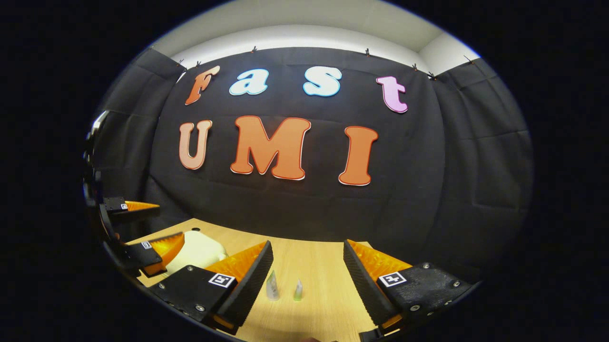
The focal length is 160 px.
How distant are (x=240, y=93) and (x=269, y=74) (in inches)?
7.60

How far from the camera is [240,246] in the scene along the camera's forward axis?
60.1 centimetres

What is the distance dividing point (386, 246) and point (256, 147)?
936 mm

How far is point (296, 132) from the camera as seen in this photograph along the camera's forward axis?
645 millimetres

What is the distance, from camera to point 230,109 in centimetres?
64.9

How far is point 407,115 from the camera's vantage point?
0.62 m

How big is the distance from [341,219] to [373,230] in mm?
211

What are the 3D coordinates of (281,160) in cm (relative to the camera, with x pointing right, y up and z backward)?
(-10.7, 7.7, -66.1)

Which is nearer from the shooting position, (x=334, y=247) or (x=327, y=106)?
(x=327, y=106)

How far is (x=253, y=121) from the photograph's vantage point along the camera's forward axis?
645mm

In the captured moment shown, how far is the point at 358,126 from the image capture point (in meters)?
0.64

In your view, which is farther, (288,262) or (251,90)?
(251,90)

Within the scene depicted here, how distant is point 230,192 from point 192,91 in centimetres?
82.5

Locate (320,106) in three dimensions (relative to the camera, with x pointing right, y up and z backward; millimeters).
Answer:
(70, 364, -633)

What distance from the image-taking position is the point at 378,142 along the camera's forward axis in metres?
0.65

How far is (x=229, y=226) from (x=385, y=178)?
89.0 centimetres

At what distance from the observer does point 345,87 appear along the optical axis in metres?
0.62

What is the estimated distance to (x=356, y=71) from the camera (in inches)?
23.56

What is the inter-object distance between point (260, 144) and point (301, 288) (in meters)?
0.65

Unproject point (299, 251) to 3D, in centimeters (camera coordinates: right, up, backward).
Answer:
(-3.0, -40.7, -64.4)

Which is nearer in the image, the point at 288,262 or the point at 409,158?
the point at 288,262
